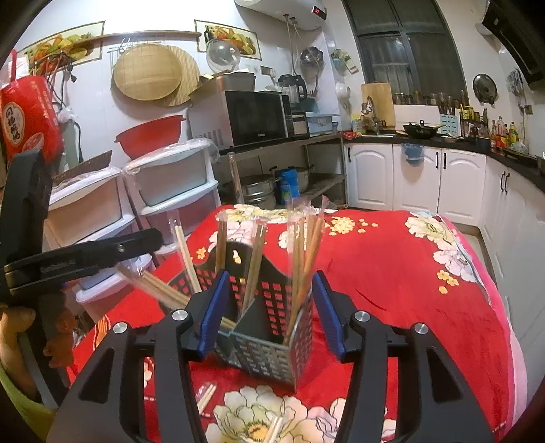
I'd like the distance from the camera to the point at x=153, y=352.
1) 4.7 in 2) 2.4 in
2
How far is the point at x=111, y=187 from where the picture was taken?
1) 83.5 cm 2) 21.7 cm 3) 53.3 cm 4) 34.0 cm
3
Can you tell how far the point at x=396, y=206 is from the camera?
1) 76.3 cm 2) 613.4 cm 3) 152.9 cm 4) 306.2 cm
3
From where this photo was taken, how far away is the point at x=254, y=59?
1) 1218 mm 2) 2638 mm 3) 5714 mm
1
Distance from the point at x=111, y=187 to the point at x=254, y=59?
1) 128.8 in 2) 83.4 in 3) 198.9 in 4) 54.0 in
4
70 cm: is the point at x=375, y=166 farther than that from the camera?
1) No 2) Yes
2
